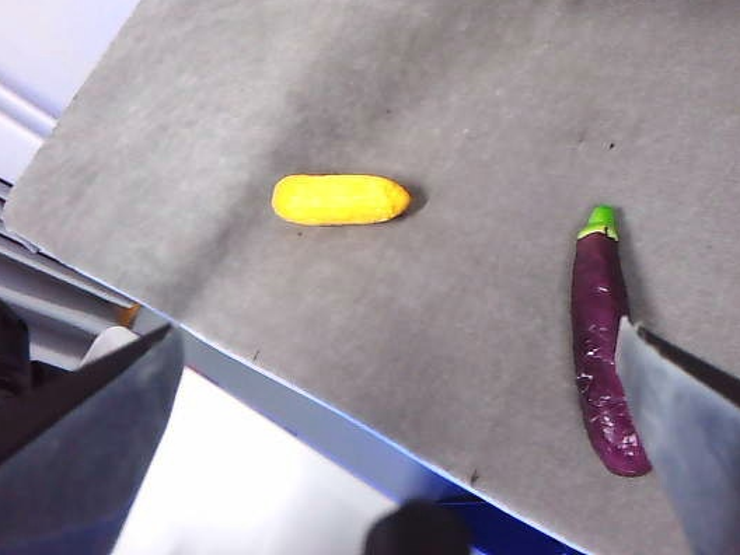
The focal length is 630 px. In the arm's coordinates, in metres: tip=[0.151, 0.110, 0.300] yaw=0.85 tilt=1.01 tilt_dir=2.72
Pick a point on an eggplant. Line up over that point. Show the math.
Eggplant: at (599, 306)
Going straight down, the gripper lands at: (635, 538)
Gap right in the image ≈ 0.008 m (measured parallel to the ground, though from here the point appears left of the landing spot)
Gap up in the image ≈ 0.117 m
Image right, in the arm's axes = (cos(yaw), sin(yaw)) = (cos(0.85), sin(0.85)) = (0.660, 0.751)
Image up, in the arm's axes = (-sin(yaw), cos(yaw)) = (-0.751, 0.660)
Move = gap right × image right + gap up × image up = 0.008 × (0.660, 0.751) + 0.117 × (-0.751, 0.660) = (-0.083, 0.083) m
New position = tip + move = (0.151, 0.110) + (-0.083, 0.083) = (0.068, 0.193) m
Distance to move = √((-0.083)² + 0.083²) = 0.117 m
Already lined up (within 0.02 m)? 0.117 ≥ 0.02, so no
